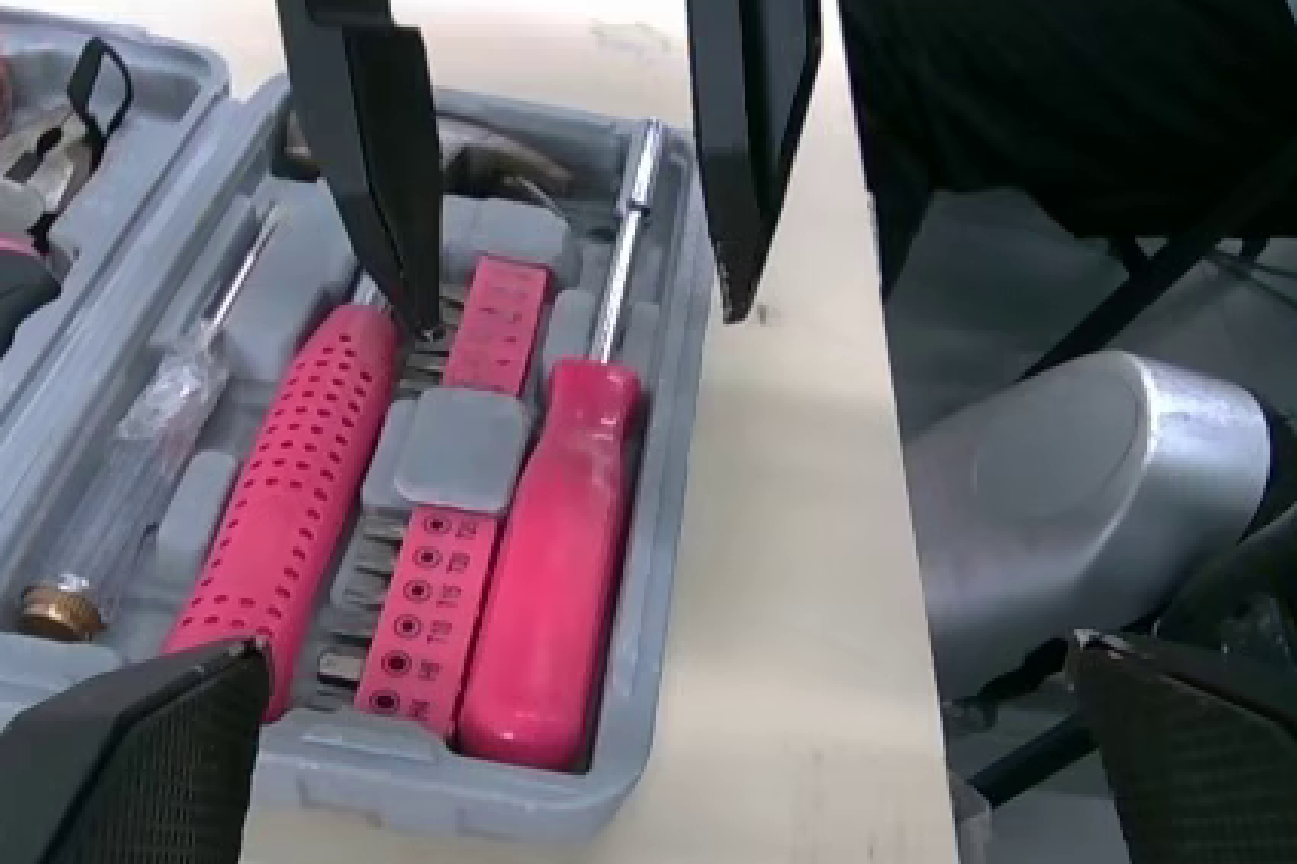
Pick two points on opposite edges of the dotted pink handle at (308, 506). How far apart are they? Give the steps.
True size ≈ 2.2 cm
Endpoints: (240, 477), (352, 525)
Size in the image = √((352 - 240)² + (525 - 477)²) = 122 px
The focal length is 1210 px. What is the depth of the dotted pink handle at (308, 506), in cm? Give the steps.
Depth = focal length · true size / size in the image = 1210 · 2.2 / 122 = 21.8 cm
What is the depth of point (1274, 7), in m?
0.851
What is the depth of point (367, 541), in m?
0.224
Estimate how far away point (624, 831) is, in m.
0.205
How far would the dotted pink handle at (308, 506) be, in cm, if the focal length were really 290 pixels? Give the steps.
Depth = focal length · true size / size in the image = 290 · 2.2 / 122 = 5.2 cm
